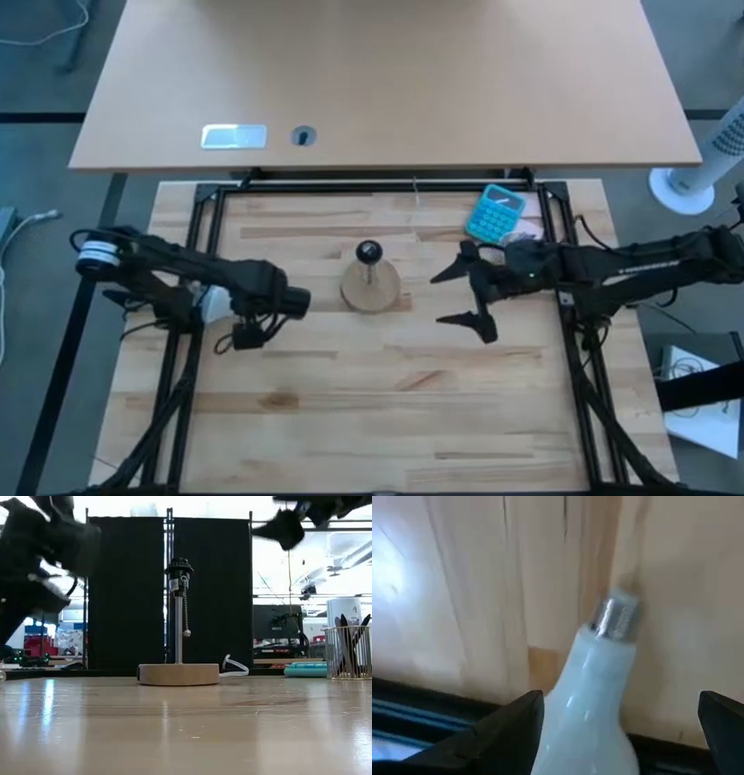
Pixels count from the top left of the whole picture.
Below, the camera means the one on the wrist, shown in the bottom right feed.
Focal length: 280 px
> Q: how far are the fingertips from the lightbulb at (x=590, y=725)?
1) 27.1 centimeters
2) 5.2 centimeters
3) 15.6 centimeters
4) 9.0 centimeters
2)
